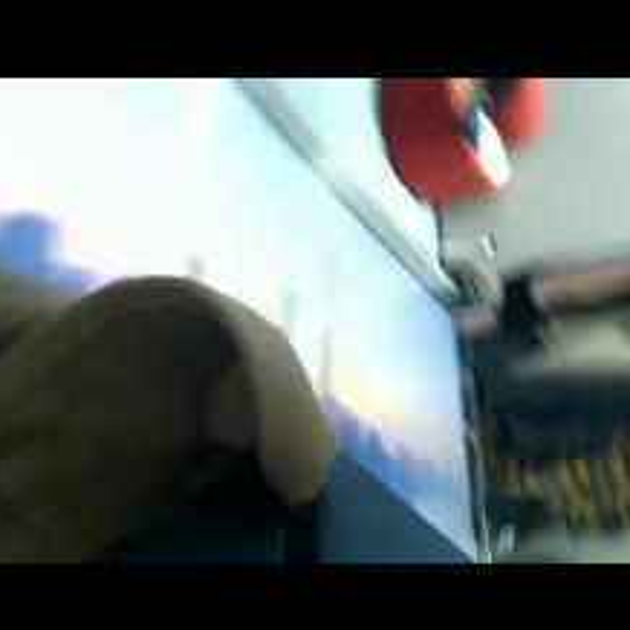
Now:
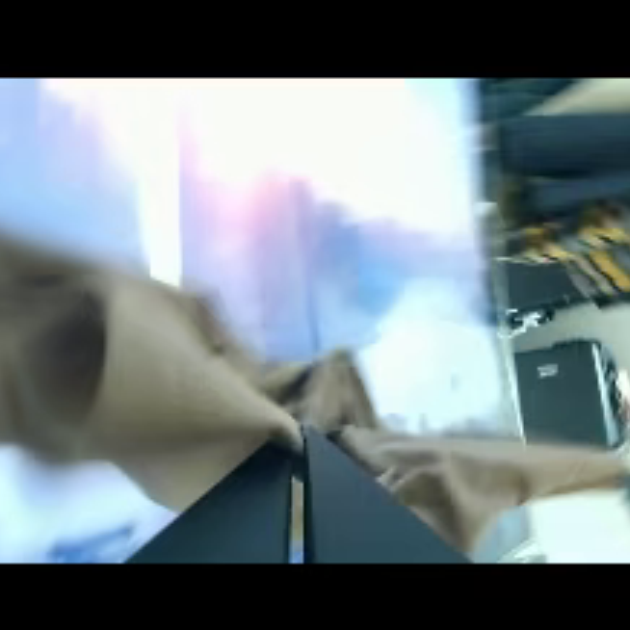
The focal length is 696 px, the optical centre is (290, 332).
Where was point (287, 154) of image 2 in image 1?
[347, 392]
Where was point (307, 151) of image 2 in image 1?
[360, 391]
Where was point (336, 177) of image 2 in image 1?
[378, 413]
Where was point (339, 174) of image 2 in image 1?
[380, 411]
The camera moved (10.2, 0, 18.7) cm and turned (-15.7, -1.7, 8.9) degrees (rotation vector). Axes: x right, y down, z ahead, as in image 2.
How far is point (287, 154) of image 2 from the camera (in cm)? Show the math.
In image 1: (347, 392)
Lens distortion: small
With the camera's turn undone = (347, 392) rotated by (15.7, 1.7, -8.9) degrees = (363, 189)
Parallax in x = 363 − 287 = 76 px
Pixels from centre = 363 − 290 = 73 px
Depth = (focal length × move right − pixels from centre × move ahead) / parallax = (696 × 10.2 − 73 × 18.7) / 76 = (7099.2 − 1365.1) / 76 = 5734.1 / 76 = 75.4 cm
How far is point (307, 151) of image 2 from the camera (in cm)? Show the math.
In image 1: (360, 391)
Lens distortion: small
With the camera's turn undone = (360, 391) rotated by (15.7, 1.7, -8.9) degrees = (376, 186)
Parallax in x = 376 − 307 = 69 px
Pixels from centre = 376 − 290 = 86 px
Depth = (focal length × move right − pixels from centre × move ahead) / parallax = (696 × 10.2 − 86 × 18.7) / 69 = (7099.2 − 1608.2) / 69 = 5491 / 69 = 79.6 cm
